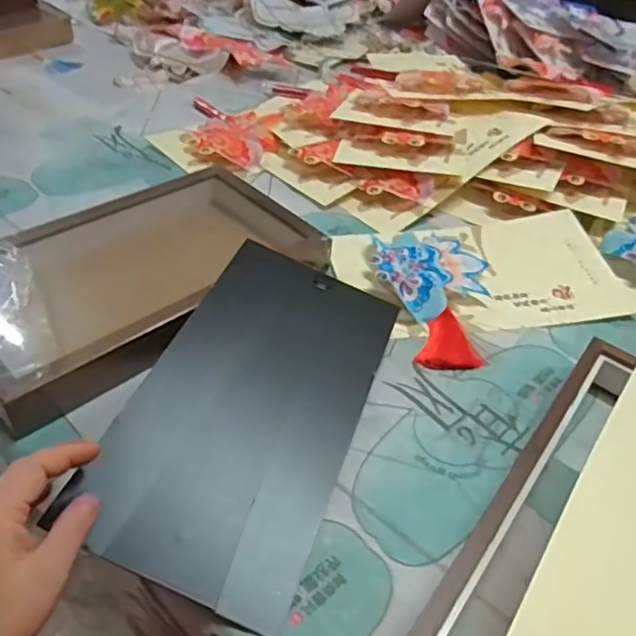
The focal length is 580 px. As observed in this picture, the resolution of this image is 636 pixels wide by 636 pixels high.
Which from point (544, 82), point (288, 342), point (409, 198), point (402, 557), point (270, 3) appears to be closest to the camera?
point (402, 557)

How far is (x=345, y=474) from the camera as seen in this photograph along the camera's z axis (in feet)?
1.53

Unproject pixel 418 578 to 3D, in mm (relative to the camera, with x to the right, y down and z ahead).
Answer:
(70, 182, 411)

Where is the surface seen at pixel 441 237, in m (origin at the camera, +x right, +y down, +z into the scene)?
(0.147, -0.097, 0.690)

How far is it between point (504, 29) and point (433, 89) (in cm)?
27.7

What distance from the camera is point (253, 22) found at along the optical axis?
1191 millimetres

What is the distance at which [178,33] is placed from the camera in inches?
43.49

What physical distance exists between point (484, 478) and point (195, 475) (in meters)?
0.23

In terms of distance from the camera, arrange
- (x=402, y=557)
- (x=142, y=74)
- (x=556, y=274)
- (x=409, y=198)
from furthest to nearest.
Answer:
(x=142, y=74) > (x=409, y=198) > (x=556, y=274) > (x=402, y=557)

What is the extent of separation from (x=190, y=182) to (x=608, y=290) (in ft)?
1.65

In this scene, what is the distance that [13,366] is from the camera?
18.90 inches

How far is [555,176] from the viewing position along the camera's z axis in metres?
0.76

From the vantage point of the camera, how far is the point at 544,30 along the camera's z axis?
108.6 cm

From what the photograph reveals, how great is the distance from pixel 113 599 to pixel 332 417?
23.8 centimetres

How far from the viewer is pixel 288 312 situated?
1.809ft

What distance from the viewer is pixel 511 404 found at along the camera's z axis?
535 millimetres

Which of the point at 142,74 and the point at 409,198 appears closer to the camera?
the point at 409,198

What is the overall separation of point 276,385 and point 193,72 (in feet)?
2.48

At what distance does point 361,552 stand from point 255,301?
241mm

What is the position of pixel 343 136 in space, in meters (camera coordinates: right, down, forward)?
(0.037, -0.261, 0.832)

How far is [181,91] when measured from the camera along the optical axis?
975 millimetres

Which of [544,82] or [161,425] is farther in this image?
[544,82]
